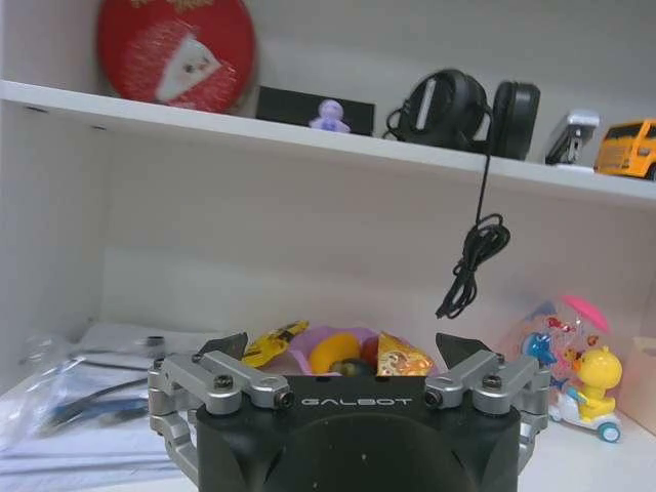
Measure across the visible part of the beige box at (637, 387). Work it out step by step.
Actual span ≈ 12.6 cm
Edges: (637, 338), (637, 420)
Span in the image = 420 - 338 = 82 px
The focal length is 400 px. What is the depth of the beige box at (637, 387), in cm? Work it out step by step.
Depth = focal length * actual span / span in the image = 400 * 12.6 / 82 = 61.5 cm
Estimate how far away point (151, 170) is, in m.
0.643
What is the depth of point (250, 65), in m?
0.557
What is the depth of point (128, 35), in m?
0.543
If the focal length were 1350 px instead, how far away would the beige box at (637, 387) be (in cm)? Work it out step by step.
Depth = focal length * actual span / span in the image = 1350 * 12.6 / 82 = 207.4 cm
